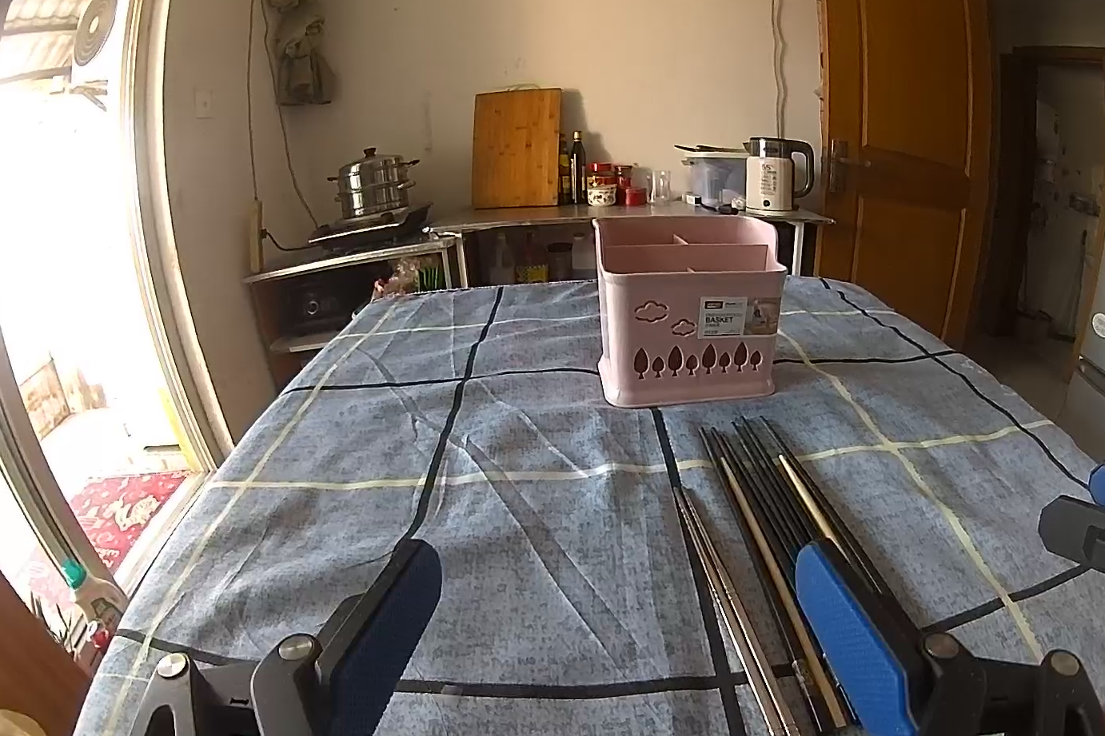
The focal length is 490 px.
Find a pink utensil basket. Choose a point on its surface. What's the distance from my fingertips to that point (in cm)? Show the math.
Where the fingertips would meet: pixel (619, 536), depth ~ 13.1 cm
Pink utensil basket: pixel (690, 290), depth ~ 36.4 cm
Forward = object depth - fingertip depth = 36.4 - 13.1 = 23.3 cm
Right of the fingertips ~ 5.3 cm
Down from the fingertips ~ -12.4 cm
Total distance = sqrt(forward**2 + right**2 + down**2) = sqrt(23.3**2 + 5.3**2 + (-12.4)**2) = 26.9 cm
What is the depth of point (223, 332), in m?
1.120
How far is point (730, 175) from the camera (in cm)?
147.0
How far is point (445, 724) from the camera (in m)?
0.166
